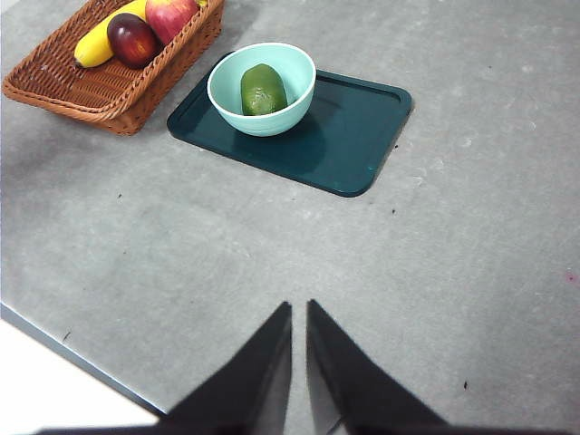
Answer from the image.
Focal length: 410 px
If I'm looking through this camera, how far away is the surface at (294,384)? Use a full sentence.
Relative to the camera, the surface at (294,384) sits at a depth of 32.9 cm.

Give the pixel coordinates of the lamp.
I can't spot any lamp.

The yellow banana or the surface at (313,337): which one is farther away from the camera? Use a full sentence.
Ranking the yellow banana and the surface at (313,337) by depth, the farther comes out as the yellow banana.

